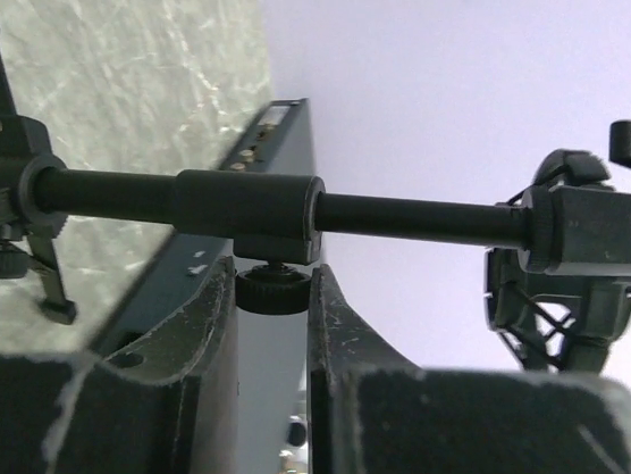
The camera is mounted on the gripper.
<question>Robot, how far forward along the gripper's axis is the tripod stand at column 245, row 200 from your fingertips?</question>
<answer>~9 millimeters.</answer>
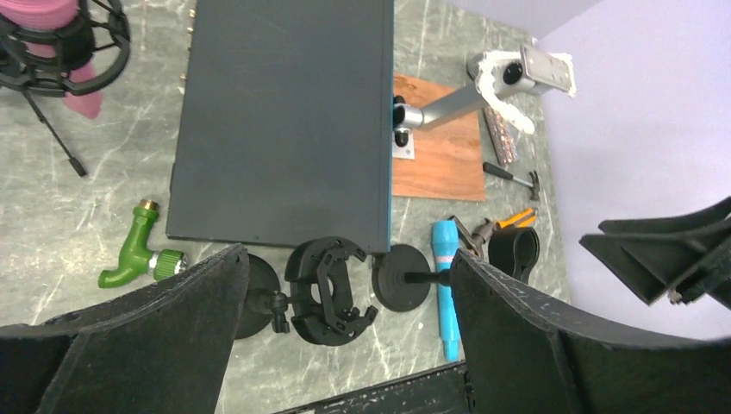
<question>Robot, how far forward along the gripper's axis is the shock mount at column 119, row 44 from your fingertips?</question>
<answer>~162 millimeters.</answer>
